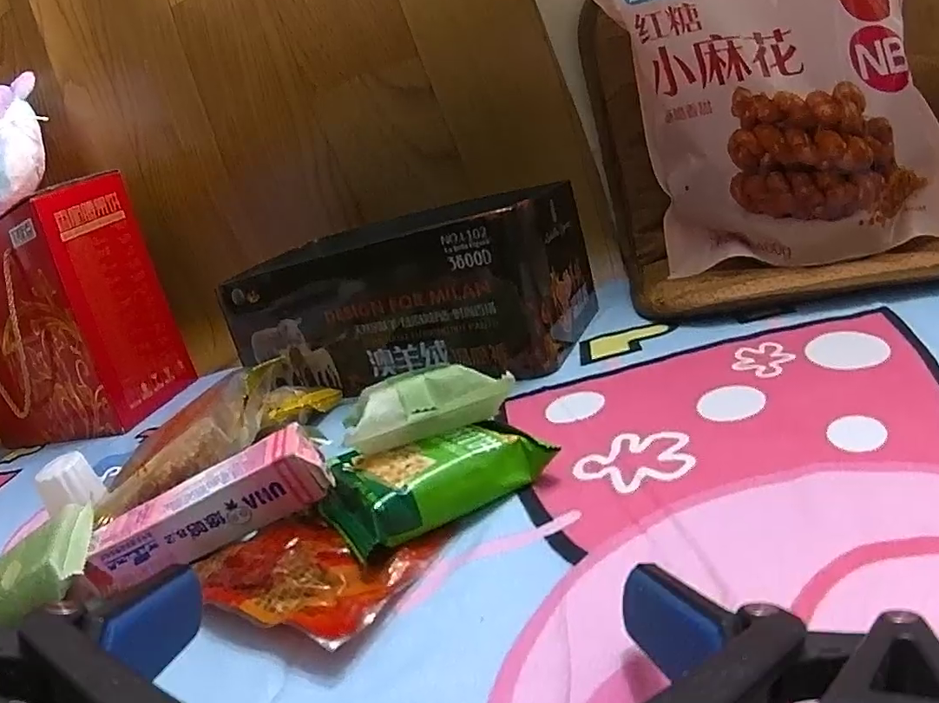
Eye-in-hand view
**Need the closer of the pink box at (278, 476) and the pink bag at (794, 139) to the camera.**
the pink box

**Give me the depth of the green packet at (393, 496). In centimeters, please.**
~20.7 cm

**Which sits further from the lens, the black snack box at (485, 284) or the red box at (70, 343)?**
the red box

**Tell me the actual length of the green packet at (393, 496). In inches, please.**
~3.0 in

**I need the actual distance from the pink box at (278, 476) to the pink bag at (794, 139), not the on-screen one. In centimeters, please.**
~32.7 cm

